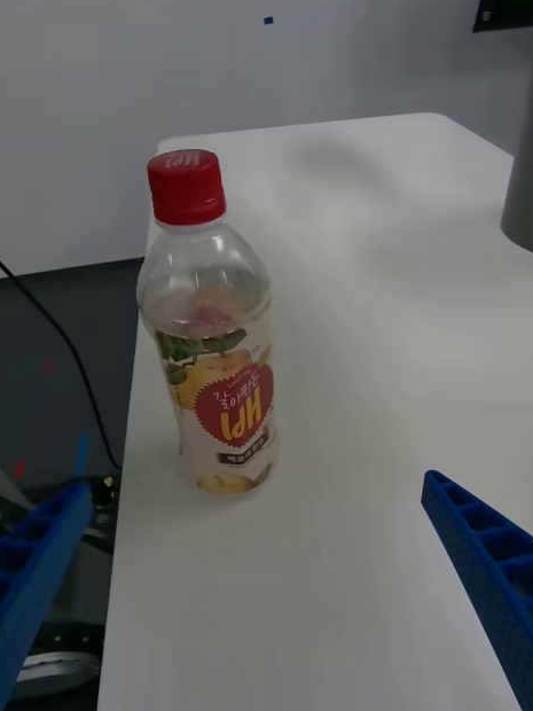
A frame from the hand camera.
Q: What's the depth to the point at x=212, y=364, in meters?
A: 0.219 meters
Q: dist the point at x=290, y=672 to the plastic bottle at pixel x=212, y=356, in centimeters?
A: 16.3 centimeters
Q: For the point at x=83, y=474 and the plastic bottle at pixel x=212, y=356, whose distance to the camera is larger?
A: the point at x=83, y=474
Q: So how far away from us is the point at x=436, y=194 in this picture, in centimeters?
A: 66.2 centimeters
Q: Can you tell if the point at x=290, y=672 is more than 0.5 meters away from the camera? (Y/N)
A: N
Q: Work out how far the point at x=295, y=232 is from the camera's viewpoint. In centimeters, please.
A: 58.8 centimeters
